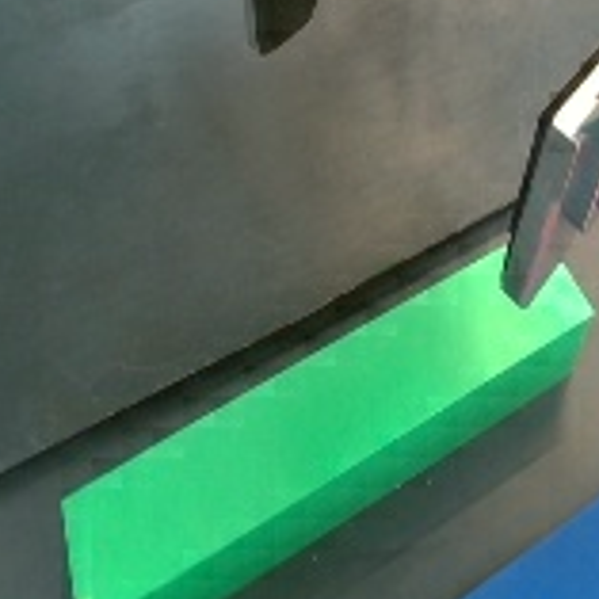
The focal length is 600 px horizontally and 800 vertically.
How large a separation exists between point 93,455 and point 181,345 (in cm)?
5.0

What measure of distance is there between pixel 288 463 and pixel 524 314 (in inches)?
3.92

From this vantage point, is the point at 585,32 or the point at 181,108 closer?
the point at 181,108

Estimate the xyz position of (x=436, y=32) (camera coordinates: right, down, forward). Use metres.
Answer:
(0.063, -0.093, 0.266)

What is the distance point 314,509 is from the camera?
0.219 meters

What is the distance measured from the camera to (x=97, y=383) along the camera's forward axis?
258mm

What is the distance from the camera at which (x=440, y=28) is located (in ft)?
0.874

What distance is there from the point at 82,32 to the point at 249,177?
7.9cm

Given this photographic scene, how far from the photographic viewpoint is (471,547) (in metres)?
0.228

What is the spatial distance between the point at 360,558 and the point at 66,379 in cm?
13.1

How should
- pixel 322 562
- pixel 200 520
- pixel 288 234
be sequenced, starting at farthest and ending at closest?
pixel 288 234 > pixel 322 562 > pixel 200 520

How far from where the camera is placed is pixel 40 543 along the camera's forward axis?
0.823 feet

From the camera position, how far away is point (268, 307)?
10.51 inches

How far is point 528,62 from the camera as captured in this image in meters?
0.276

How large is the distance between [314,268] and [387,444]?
79 millimetres

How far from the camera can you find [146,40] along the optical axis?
0.247 meters

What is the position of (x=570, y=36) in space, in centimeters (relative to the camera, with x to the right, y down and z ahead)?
(13.3, -9.7, 27.8)

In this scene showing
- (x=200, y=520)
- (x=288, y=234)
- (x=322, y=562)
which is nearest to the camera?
(x=200, y=520)

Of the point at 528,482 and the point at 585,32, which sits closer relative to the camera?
the point at 528,482

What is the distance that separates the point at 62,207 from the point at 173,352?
63mm

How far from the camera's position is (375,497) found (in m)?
0.239

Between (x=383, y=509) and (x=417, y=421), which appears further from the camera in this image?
(x=383, y=509)

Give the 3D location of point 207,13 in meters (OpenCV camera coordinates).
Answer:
(-0.038, -0.090, 0.250)
